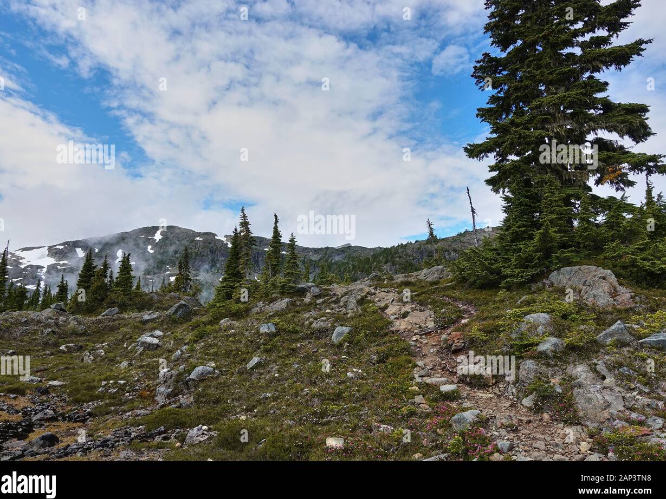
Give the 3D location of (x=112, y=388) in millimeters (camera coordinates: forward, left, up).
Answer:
(16527, 12405, -7876)

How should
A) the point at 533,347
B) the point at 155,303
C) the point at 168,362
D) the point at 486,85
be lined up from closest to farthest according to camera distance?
the point at 533,347, the point at 168,362, the point at 486,85, the point at 155,303

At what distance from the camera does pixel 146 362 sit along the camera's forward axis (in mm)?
20589

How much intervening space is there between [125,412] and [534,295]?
21131 mm

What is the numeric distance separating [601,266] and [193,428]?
819 inches

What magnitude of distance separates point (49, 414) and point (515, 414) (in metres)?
18.9

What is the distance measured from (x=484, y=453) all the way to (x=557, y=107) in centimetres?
2356

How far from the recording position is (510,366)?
11.1m

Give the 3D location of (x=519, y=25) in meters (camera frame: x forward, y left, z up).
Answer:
(23.23, -14.19, 17.02)

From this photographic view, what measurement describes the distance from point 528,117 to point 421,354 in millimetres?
17929

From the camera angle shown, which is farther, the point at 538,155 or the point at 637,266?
the point at 538,155

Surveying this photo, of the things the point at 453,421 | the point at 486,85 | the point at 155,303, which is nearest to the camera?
the point at 453,421

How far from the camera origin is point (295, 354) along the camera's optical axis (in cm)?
1806

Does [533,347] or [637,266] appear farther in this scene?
[637,266]

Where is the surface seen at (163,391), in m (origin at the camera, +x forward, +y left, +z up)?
(15.56, 8.94, -7.50)

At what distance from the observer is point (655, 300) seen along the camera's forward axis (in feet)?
41.8

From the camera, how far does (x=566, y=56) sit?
72.7 feet

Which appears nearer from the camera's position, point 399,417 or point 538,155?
point 399,417

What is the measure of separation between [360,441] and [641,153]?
23.7m

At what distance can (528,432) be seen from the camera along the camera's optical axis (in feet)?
26.8

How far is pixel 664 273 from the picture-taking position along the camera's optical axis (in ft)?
46.1

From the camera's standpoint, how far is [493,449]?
24.7 feet
